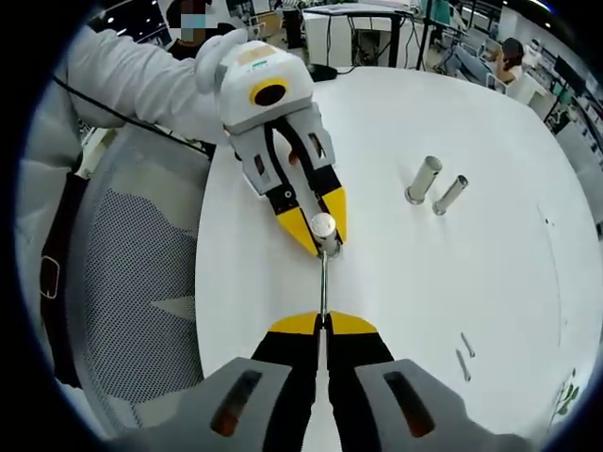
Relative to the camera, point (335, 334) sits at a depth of 83 mm.
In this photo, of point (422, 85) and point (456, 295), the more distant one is point (422, 85).
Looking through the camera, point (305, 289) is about 191 mm away.
